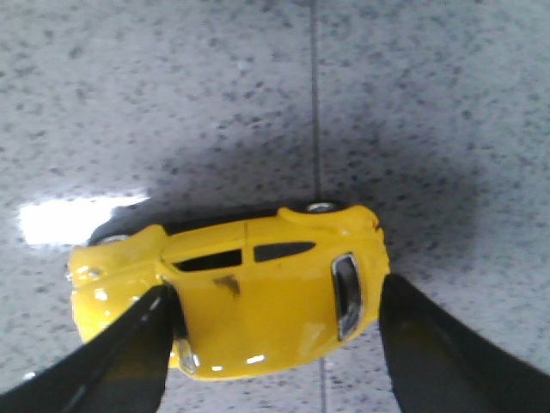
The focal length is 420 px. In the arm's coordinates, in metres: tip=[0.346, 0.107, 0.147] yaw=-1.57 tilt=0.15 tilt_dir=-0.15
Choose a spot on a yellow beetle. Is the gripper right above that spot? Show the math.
Yellow beetle: at (278, 288)
Where the gripper would land: (283, 312)
Error right in the image ≈ -0.001 m
Error up in the image ≈ 0.008 m
Image right, in the arm's axes = (cos(yaw), sin(yaw)) = (cos(-1.57), sin(-1.57)) = (0.001, -1.000)
Image up, in the arm's axes = (-sin(yaw), cos(yaw)) = (1.000, 0.001)
Move = error right * image right + error up * image up = -0.001 * (0.001, -1.000) + 0.008 * (1.000, 0.001) = (0.008, 0.001) m
Goal = tip + move = (0.346, 0.107) + (0.008, 0.001) = (0.354, 0.108) m
Length of the move = sqrt(0.008^2 + 0.001^2) = 0.008 m
Lined up (within 0.02 m)? 0.008 < 0.02, so yes
